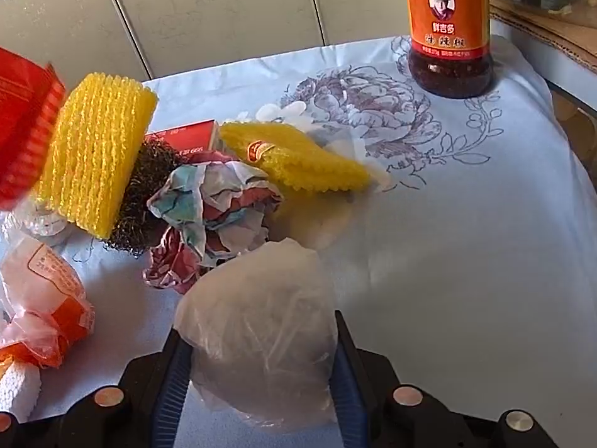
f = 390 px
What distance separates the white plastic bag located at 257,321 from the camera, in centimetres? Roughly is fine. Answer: 10
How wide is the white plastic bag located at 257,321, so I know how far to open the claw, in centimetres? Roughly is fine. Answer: 4
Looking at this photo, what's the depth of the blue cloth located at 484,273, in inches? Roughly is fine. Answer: 6
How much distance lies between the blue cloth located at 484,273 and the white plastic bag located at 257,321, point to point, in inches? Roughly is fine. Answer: 4
